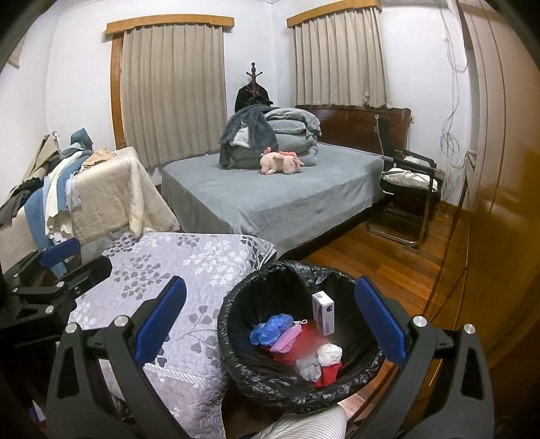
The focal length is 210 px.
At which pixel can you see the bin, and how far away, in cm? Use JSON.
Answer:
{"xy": [243, 358], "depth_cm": 29.5}

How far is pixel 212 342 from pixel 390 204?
6.793 feet

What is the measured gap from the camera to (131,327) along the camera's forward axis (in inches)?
2.57

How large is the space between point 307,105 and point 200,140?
160.6 centimetres

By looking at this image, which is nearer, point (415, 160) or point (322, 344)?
point (322, 344)

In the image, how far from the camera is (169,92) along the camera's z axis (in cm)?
203.3

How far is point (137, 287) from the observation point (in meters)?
0.462

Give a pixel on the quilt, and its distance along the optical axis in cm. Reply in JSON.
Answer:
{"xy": [176, 270], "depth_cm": 53.2}

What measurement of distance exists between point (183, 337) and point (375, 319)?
39.2 cm

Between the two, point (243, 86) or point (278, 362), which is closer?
point (278, 362)

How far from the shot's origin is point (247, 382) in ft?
0.783

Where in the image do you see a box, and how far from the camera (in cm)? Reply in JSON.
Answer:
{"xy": [323, 313], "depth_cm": 42.2}

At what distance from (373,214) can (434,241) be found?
2.105ft

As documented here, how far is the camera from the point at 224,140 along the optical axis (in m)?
1.569

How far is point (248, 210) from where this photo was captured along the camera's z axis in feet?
3.114

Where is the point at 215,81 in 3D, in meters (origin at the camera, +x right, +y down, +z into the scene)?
(-0.780, -1.959, 2.345)

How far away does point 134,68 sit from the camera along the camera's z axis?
1579mm

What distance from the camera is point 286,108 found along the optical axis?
152.0 centimetres

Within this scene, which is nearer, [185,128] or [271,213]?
[271,213]

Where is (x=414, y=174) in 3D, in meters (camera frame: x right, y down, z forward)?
(1.122, -0.364, 1.306)
